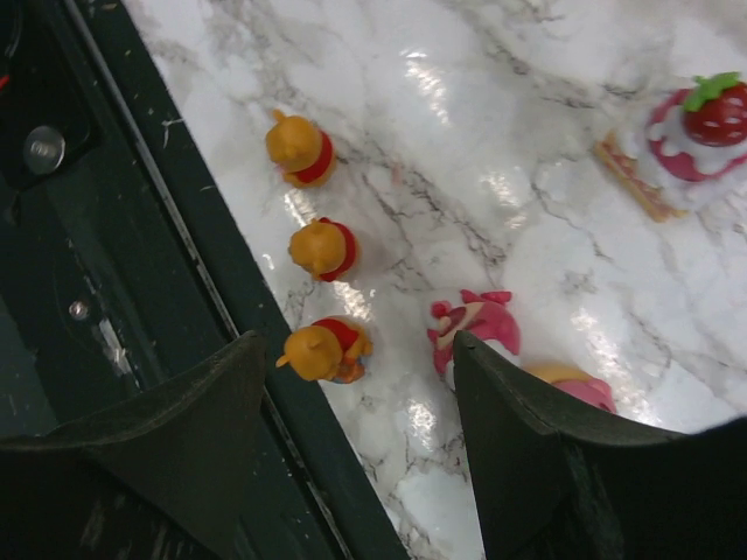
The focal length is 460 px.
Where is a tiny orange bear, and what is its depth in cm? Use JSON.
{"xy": [301, 148], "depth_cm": 21.1}
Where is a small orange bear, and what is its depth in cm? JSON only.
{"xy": [325, 250], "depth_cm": 20.3}
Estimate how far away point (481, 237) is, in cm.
23.2
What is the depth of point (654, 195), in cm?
20.3
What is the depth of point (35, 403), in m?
0.285
